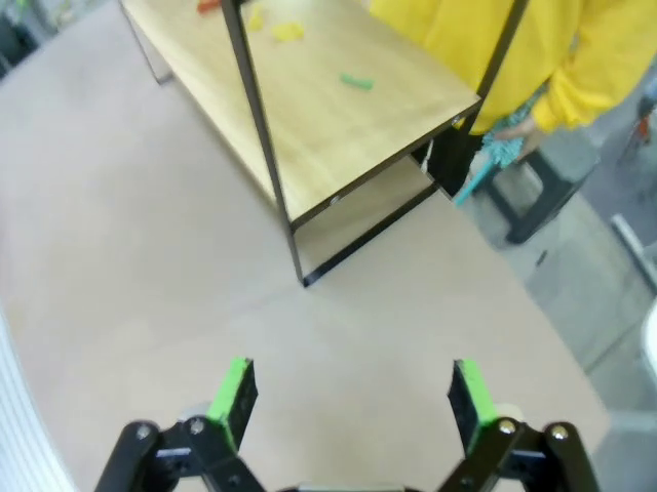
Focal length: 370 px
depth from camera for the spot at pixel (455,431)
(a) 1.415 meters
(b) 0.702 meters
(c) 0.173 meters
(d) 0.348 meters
d
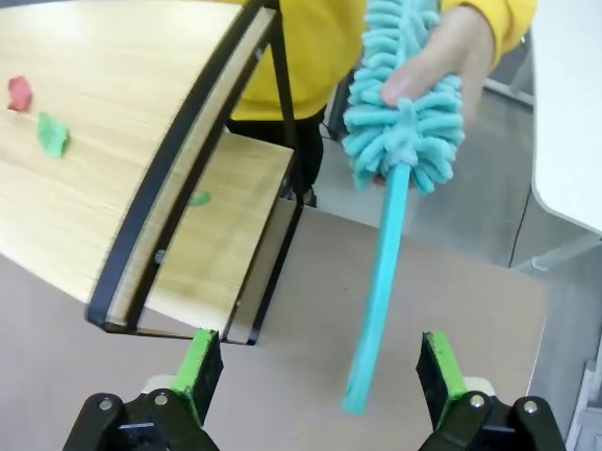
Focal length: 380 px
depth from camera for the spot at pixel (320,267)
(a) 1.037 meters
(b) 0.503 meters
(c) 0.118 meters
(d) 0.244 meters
b
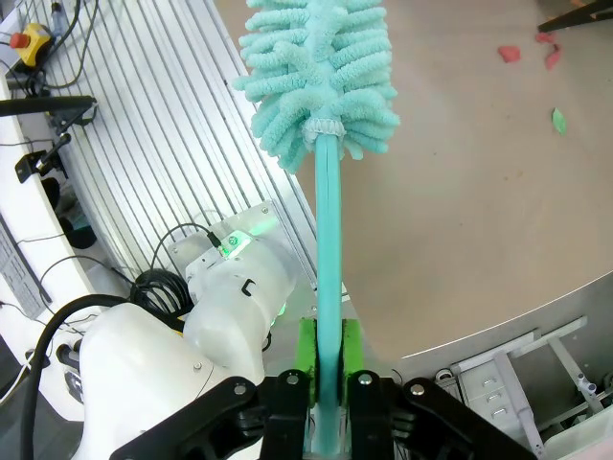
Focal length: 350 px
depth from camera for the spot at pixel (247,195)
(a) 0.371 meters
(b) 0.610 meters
b
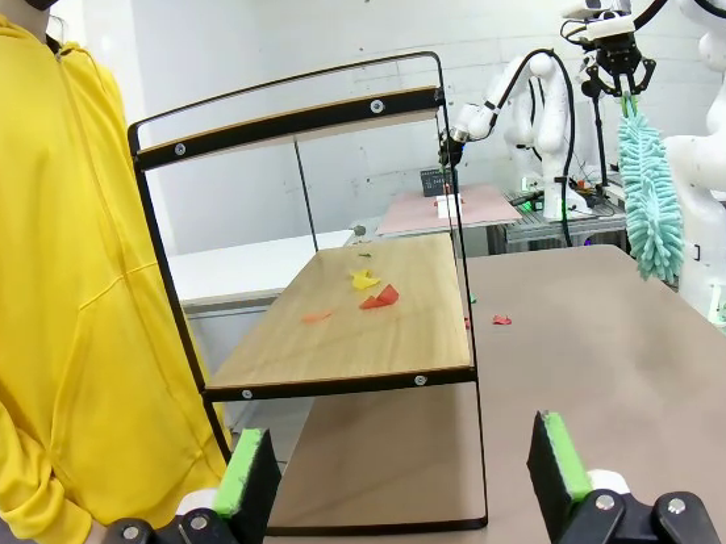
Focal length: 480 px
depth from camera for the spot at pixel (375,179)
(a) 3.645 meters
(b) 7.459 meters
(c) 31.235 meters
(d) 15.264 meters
a
